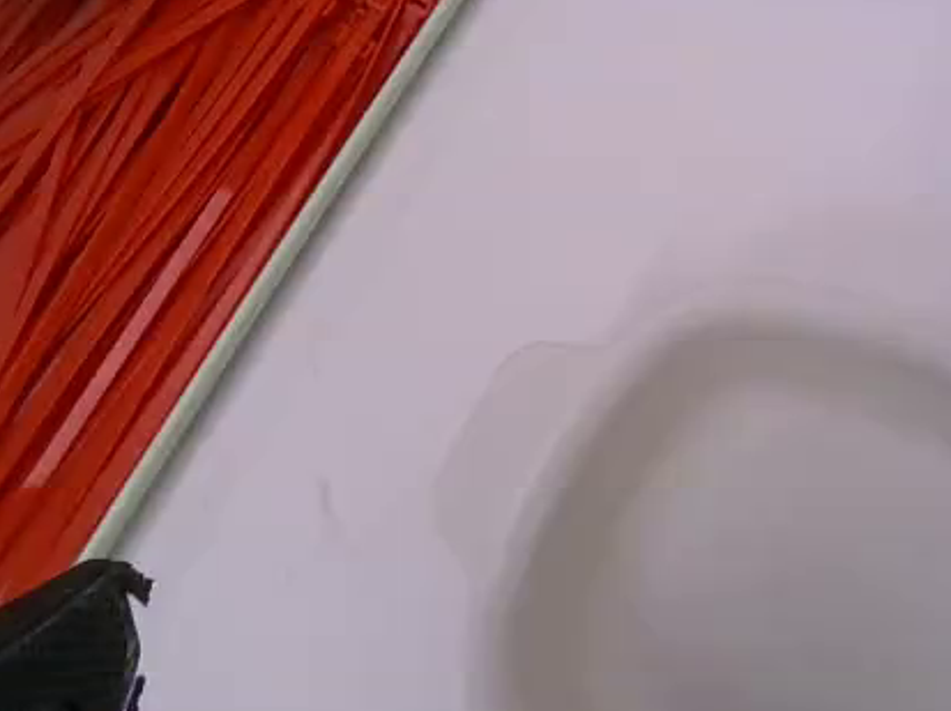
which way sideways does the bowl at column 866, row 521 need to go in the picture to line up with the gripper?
left

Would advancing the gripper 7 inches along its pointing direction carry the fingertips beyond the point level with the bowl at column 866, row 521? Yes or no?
yes

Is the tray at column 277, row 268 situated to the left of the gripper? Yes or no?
yes

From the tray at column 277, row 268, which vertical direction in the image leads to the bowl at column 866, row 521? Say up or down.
down

